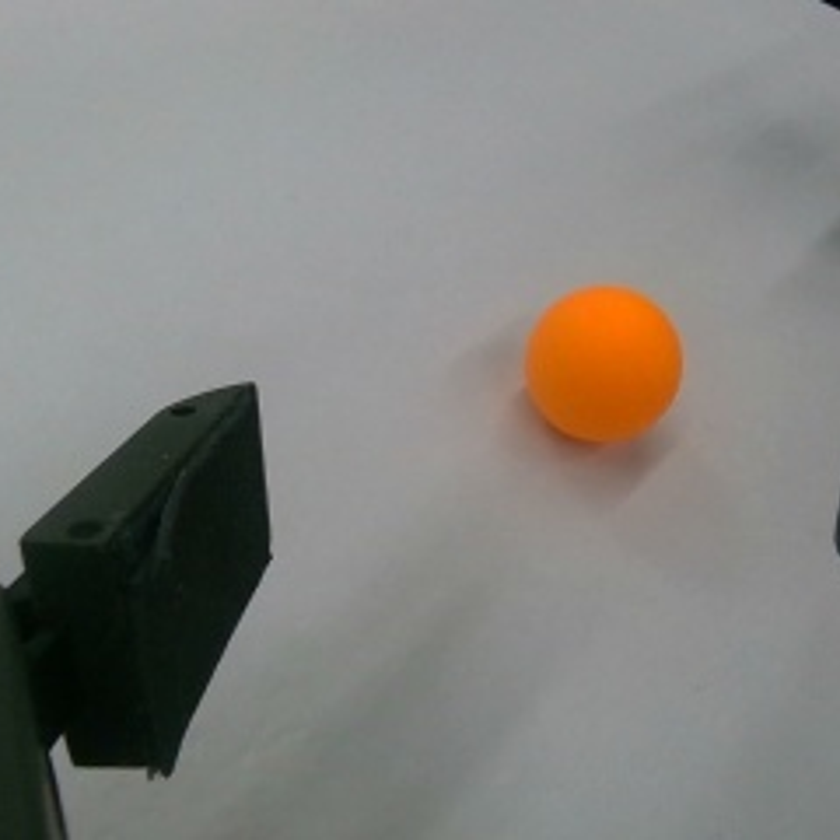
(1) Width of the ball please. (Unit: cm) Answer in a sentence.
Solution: To grasp the ball, the gripper must open about 3.8 centimetres.
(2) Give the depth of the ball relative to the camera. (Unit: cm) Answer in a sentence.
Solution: The picture puts the ball at a depth of 18.2 centimetres.
